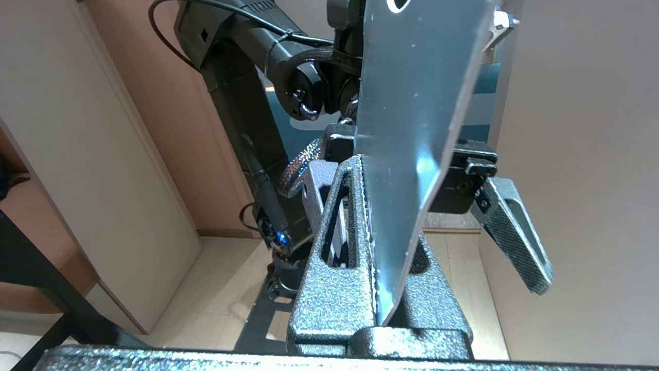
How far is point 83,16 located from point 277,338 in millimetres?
878

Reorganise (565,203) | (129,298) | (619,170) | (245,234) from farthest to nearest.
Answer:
1. (245,234)
2. (129,298)
3. (565,203)
4. (619,170)

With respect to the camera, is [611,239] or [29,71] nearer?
[611,239]

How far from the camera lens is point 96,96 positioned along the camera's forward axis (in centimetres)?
83.5

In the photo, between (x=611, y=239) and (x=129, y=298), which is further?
(x=129, y=298)

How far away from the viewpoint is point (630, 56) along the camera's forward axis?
44.2 cm

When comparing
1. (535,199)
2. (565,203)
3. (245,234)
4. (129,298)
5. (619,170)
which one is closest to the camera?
(619,170)

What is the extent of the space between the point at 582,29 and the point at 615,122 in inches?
7.27

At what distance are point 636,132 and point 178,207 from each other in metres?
1.14

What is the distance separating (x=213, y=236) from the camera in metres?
1.23

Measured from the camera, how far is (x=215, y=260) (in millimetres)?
1162

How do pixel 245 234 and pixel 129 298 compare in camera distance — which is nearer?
pixel 129 298

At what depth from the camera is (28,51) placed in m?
0.69

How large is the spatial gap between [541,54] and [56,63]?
107.2 cm

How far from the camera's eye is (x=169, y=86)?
0.90 m

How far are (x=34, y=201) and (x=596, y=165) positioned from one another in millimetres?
1378

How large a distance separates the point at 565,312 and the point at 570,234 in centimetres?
15.8

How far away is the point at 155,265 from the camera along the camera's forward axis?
39.78 inches

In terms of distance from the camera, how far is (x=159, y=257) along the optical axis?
1.02 metres

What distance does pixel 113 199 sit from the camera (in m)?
0.88

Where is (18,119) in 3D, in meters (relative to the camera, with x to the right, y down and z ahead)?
(-0.645, -0.143, 0.678)

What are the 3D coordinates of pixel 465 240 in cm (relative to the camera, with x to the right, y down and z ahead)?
(49.4, 19.3, 122.1)

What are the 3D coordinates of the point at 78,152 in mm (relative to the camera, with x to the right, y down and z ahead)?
(-611, -87, 793)
